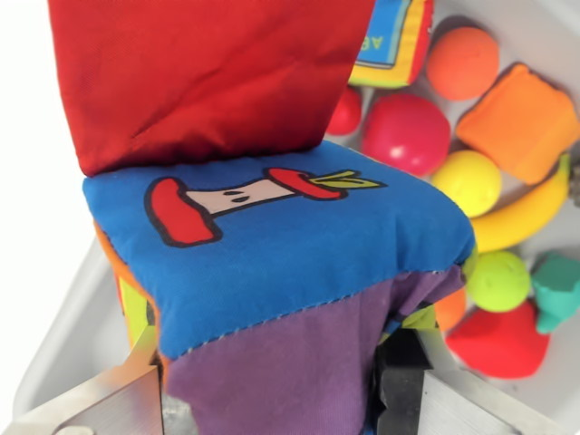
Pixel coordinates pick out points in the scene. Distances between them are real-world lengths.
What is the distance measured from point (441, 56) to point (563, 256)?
0.26 metres

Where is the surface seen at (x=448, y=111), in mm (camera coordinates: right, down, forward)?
(146, -104, 444)

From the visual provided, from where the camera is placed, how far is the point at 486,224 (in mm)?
453

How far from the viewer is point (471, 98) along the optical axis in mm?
407

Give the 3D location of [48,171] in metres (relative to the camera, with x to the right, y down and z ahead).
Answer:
(-0.246, -0.047, 0.459)

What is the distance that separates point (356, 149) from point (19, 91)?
0.32 meters

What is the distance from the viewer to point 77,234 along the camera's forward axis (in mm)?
480

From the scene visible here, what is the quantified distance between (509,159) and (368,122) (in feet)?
0.43

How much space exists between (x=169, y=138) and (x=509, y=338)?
1.505ft

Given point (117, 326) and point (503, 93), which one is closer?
point (503, 93)

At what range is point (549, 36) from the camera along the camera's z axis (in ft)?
1.21

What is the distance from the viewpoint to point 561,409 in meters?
0.54

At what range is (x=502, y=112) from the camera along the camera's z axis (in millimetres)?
421

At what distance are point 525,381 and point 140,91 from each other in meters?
0.57

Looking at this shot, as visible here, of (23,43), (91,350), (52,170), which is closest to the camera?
(23,43)

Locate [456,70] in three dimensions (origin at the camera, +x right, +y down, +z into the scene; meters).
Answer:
(0.135, -0.126, 0.389)

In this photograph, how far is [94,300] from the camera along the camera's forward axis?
16.31 inches

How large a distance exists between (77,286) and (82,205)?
11.2 centimetres

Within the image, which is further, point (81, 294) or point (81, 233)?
point (81, 233)

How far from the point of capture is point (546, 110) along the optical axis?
40.9 cm

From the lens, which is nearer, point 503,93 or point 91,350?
point 503,93

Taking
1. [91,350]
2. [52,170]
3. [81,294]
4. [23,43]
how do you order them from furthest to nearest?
[91,350], [52,170], [23,43], [81,294]

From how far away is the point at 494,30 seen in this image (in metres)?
0.41
